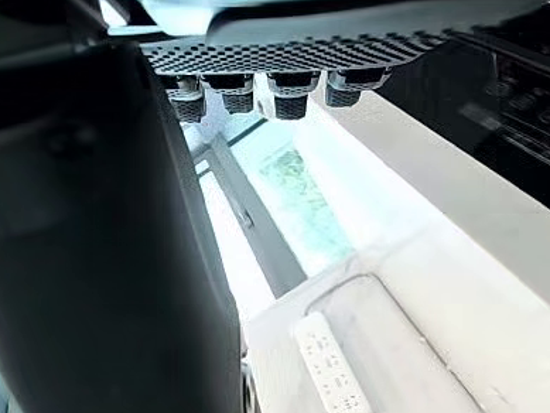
camera depth of the spot at column 14, row 31 ... 1.8 in.
the spot at column 455, row 409 observed depth ... 27.4 in.
farther object (the spot at column 37, row 284 | the spot at column 310, row 311) ... The spot at column 310, row 311.
